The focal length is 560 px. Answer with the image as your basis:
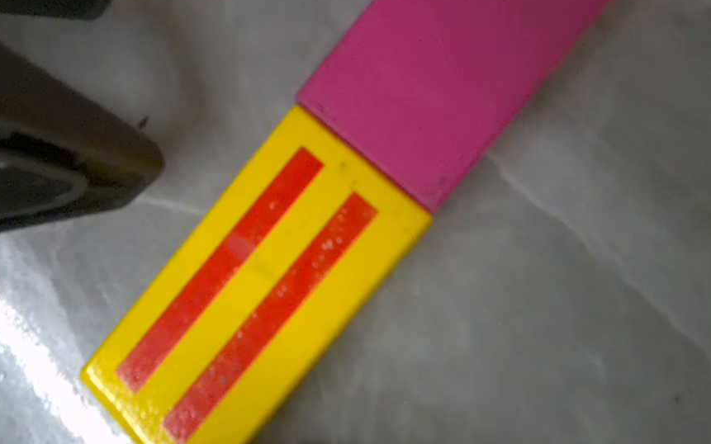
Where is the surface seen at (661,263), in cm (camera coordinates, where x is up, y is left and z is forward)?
(-0.6, -4.7, 10.9)

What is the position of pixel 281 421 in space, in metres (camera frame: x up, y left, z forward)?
(-0.033, 0.014, 0.103)

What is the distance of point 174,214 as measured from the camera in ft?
0.34

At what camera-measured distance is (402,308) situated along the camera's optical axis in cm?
10.6

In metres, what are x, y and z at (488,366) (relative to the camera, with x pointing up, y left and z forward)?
(-0.023, -0.021, 0.106)

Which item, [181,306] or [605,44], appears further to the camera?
[605,44]

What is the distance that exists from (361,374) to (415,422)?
0.037 feet

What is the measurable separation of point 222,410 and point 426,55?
0.06 m

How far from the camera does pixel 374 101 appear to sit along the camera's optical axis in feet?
0.31

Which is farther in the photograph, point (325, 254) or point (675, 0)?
point (675, 0)

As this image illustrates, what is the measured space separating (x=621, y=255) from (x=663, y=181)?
0.045 ft

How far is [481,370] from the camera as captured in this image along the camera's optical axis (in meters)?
0.11

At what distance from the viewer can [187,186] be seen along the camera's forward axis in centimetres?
10.6

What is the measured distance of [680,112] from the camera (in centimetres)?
11.1

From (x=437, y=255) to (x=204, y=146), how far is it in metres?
0.05

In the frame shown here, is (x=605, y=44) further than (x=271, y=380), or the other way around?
(x=605, y=44)

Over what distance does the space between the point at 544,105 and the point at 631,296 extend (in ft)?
0.11

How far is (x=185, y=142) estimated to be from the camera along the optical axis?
106 mm

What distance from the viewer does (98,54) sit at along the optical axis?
0.350ft

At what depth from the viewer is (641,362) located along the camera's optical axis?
0.354 ft

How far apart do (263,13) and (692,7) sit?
0.07 metres
